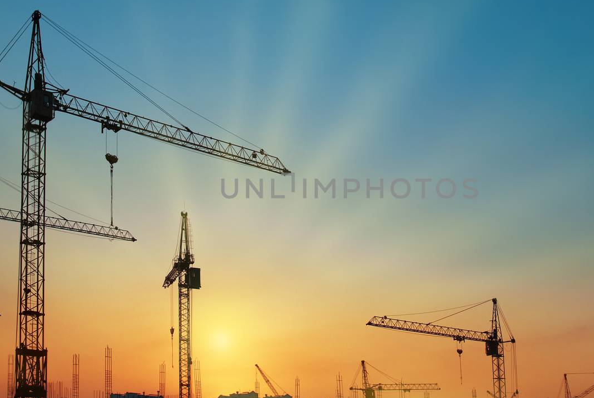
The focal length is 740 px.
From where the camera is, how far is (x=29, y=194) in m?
69.6

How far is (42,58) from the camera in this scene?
239 feet

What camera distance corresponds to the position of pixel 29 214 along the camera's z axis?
6855 cm

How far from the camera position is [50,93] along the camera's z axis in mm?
72831

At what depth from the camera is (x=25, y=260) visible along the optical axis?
221 feet

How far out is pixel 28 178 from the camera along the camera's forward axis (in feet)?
232

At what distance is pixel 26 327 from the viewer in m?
65.9
